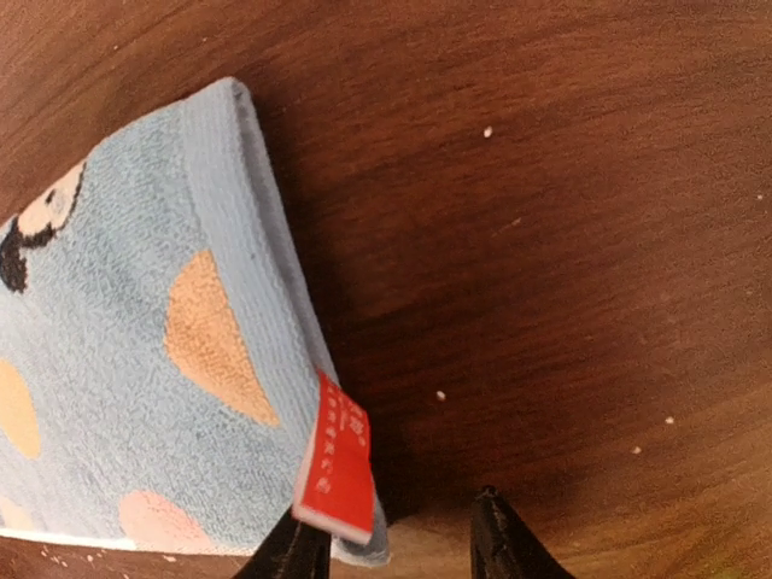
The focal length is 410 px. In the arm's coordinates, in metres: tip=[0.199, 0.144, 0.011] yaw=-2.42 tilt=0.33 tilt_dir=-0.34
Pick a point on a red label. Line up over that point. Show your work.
Red label: pixel (333, 487)
Spot straight below the gripper: (402, 492)
Error right in the picture ≈ -0.008 m
Error up in the picture ≈ 0.021 m
Picture right, in the arm's axes = (cos(yaw), sin(yaw)) = (cos(-2.42), sin(-2.42)) = (-0.751, -0.661)
Picture up, in the arm's axes = (-sin(yaw), cos(yaw)) = (0.661, -0.751)
Move = error right × picture right + error up × picture up = -0.008 × (-0.751, -0.661) + 0.021 × (0.661, -0.751) = (0.020, -0.010) m
Target = tip + move = (0.199, 0.144) + (0.020, -0.010) = (0.219, 0.134) m
Distance to move = √(0.020² + (-0.010)²) = 0.022 m
Lined up before the move (within 0.02 m)? 0.022 ≥ 0.02, so no
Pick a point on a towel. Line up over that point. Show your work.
Towel: pixel (164, 352)
Spot straight below the gripper: (402, 492)
Error right in the picture ≈ -0.056 m
Error up in the picture ≈ 0.040 m
Picture right, in the arm's axes = (cos(yaw), sin(yaw)) = (cos(-2.42), sin(-2.42)) = (-0.751, -0.661)
Picture up, in the arm's axes = (-sin(yaw), cos(yaw)) = (0.661, -0.751)
Move = error right × picture right + error up × picture up = -0.056 × (-0.751, -0.661) + 0.040 × (0.661, -0.751) = (0.068, 0.007) m
Target = tip + move = (0.199, 0.144) + (0.068, 0.007) = (0.267, 0.151) m
Distance to move = √(0.068² + 0.007²) = 0.068 m
Lined up before the move (within 0.02 m)? 0.068 ≥ 0.02, so no
